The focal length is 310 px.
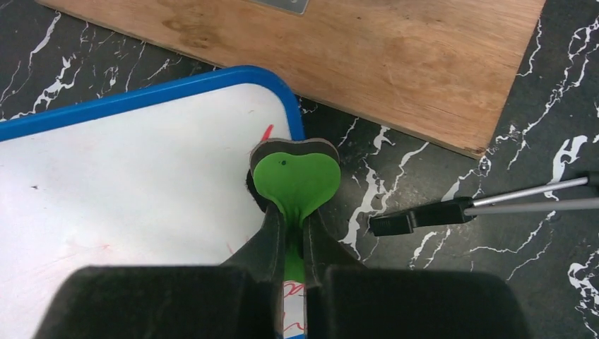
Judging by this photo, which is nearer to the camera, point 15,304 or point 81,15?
point 15,304

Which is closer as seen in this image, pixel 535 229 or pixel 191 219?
pixel 191 219

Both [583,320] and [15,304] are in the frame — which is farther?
[583,320]

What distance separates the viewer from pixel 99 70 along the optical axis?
292mm

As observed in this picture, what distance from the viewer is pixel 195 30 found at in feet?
0.87

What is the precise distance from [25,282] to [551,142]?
34.3 centimetres

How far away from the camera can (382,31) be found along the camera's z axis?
24.1 centimetres

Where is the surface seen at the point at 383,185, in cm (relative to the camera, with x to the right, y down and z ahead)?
(6.6, 1.0, 24.3)

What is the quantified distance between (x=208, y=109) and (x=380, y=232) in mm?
150

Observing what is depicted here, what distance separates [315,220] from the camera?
0.395 feet

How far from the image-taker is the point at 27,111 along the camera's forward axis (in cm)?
30.1

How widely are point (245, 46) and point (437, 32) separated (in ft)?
0.51

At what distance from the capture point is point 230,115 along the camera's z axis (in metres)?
0.12

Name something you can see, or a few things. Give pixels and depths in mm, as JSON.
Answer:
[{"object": "plank", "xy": [354, 64], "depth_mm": 242}, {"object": "black-tipped metal rod", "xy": [438, 212], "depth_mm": 207}]

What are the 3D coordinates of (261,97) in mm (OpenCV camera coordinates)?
(-15, -29, 119)

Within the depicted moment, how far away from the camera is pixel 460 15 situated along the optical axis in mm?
232

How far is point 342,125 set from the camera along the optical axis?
252 mm

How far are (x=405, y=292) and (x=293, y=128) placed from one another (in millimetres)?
101
